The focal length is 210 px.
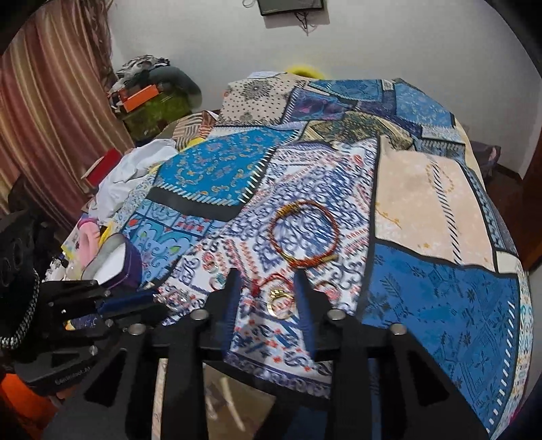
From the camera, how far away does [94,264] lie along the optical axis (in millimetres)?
227

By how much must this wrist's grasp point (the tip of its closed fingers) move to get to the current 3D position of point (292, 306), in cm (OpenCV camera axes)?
(1.9, 2.3, 1.3)

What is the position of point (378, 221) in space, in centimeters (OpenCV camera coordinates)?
(10.8, -0.2, 17.8)

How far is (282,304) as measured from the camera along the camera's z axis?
0.14 metres

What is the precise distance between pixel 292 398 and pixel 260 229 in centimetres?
13.9

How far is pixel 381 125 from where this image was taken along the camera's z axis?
0.37 m

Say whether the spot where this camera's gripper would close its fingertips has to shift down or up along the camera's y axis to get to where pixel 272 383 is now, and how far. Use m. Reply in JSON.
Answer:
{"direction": "down", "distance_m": 0.055}

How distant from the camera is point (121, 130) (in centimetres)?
137.8

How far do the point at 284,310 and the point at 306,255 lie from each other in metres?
0.05

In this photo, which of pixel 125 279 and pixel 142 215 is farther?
pixel 142 215

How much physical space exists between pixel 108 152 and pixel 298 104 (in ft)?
3.75

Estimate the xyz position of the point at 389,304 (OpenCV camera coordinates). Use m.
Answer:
(0.090, 0.058, 0.124)

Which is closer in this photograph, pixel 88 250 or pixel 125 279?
pixel 125 279

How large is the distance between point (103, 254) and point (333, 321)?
320mm

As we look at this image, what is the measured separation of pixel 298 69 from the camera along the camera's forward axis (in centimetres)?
112.8

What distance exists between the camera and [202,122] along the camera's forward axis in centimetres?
97.7

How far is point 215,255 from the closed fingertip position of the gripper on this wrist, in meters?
0.07

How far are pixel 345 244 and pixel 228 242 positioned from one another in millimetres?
104

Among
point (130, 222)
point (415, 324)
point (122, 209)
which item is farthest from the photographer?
point (122, 209)

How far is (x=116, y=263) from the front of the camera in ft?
0.75

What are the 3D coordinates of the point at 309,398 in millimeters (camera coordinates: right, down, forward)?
(25, 94, 82)

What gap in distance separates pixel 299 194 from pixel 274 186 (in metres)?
0.07

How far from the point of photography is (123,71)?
3.546 ft

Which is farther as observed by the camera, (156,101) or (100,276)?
(156,101)

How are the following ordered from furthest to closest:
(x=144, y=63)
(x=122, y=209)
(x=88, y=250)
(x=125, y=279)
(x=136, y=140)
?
(x=136, y=140), (x=144, y=63), (x=88, y=250), (x=122, y=209), (x=125, y=279)

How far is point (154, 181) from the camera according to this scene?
14.07 inches

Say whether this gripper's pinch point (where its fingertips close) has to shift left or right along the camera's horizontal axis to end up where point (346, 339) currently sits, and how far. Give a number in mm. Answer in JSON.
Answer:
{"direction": "right", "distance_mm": 27}
